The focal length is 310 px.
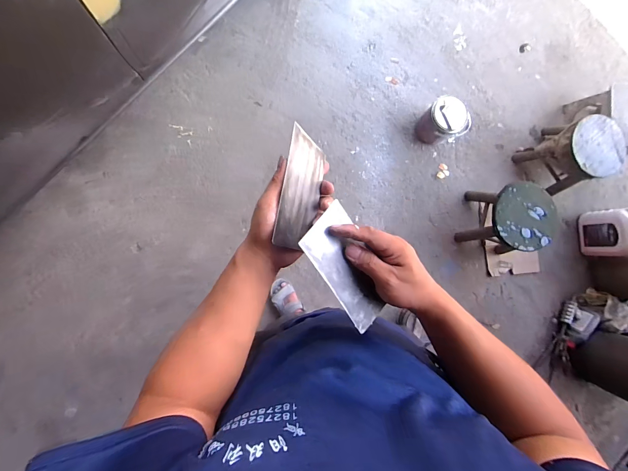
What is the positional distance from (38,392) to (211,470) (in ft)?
4.844

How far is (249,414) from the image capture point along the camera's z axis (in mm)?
258

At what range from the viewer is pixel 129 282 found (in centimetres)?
126.5

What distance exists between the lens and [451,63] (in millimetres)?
1522

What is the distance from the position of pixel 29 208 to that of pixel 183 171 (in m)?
0.579

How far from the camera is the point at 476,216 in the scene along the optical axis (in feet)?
4.767

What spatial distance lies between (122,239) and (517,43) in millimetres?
2038

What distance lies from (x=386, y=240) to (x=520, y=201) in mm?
1150

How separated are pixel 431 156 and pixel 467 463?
1392 millimetres

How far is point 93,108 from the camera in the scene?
94.1 centimetres

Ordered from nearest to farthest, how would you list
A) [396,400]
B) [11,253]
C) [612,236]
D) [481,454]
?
[481,454] < [396,400] < [11,253] < [612,236]

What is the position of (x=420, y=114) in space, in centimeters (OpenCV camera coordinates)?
(48.7, -55.1, 142.5)

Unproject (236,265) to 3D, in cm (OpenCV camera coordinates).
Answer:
(-9.0, 3.4, 36.2)

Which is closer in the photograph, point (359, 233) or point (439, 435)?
point (439, 435)

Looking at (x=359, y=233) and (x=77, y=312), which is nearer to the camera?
(x=359, y=233)

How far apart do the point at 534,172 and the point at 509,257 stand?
466 mm

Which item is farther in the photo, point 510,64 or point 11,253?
point 510,64

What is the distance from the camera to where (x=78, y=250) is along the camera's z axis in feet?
4.062

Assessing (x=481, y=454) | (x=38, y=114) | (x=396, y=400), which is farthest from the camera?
(x=38, y=114)

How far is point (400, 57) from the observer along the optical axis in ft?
4.826

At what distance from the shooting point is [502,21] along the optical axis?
1.551 metres

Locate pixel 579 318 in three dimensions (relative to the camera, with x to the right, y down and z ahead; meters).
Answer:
(1.249, 0.389, 1.468)

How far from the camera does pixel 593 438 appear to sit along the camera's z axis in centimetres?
160.3
